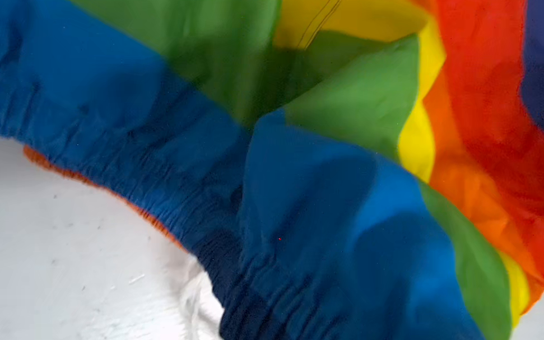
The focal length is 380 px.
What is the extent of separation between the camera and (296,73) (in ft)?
0.67

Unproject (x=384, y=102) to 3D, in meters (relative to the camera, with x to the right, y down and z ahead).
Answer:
(0.050, -0.029, 0.165)

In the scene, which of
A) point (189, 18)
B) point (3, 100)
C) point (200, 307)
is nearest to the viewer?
point (3, 100)

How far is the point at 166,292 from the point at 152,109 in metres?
0.11

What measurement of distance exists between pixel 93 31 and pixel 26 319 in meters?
0.14

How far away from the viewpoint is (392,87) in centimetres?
16.8

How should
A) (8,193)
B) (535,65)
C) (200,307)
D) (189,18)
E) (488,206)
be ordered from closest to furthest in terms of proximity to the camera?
1. (189,18)
2. (8,193)
3. (200,307)
4. (488,206)
5. (535,65)

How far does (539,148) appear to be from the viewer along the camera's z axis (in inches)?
11.20

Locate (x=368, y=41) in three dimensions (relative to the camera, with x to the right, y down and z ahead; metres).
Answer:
(0.053, -0.066, 0.202)

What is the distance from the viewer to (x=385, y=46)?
0.18 meters

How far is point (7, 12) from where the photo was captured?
152 millimetres

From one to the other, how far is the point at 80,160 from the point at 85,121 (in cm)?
1.6

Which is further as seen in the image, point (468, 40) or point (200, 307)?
point (468, 40)

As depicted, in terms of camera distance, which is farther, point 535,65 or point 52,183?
point 535,65

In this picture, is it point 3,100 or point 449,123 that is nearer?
point 3,100

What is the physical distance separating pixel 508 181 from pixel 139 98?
0.849 ft

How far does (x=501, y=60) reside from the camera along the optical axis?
0.29 meters

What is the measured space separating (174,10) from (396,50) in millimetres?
106

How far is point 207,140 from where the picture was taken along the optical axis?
173 mm

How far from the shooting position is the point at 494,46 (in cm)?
28.6

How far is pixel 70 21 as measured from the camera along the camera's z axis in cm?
15.3

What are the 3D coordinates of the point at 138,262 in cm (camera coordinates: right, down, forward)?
(-7.6, 4.9, 22.2)

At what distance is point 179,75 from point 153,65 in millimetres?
13
